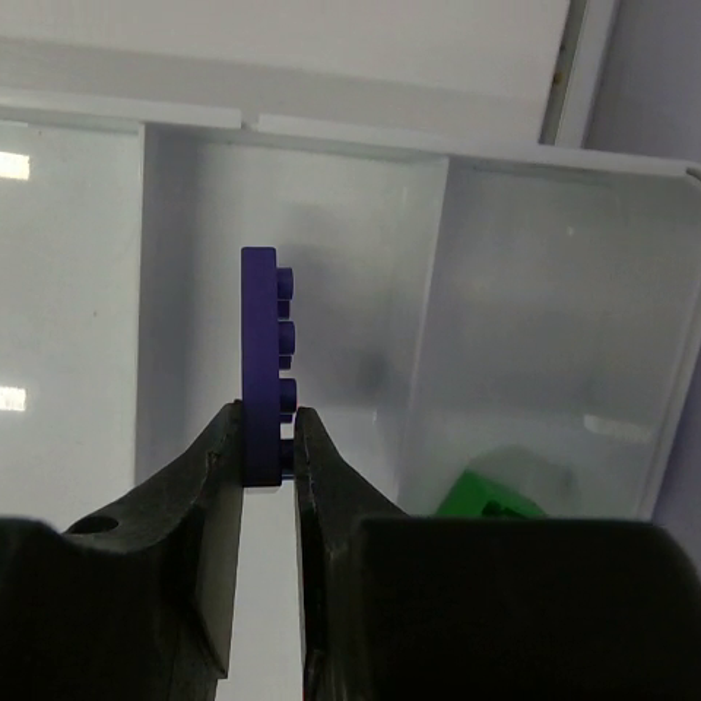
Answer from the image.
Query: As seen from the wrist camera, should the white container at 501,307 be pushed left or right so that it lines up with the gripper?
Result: left
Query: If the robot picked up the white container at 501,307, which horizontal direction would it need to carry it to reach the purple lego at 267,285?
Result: left
